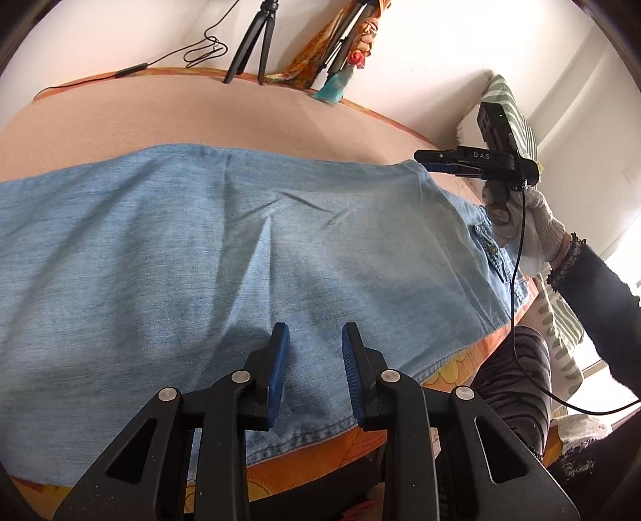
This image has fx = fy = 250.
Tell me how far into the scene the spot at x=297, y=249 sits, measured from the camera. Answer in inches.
The camera is 6.7 inches from the spot at x=297, y=249.
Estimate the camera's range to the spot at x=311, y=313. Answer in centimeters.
Roughly 14.9 centimeters from the viewpoint.
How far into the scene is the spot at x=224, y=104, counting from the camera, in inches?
Roughly 10.8 inches from the viewpoint.
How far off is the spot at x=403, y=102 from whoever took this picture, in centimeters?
About 60.5 centimeters from the camera.
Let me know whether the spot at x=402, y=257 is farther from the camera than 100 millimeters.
yes
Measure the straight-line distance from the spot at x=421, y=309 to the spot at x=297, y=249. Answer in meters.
Approximately 0.116 meters.
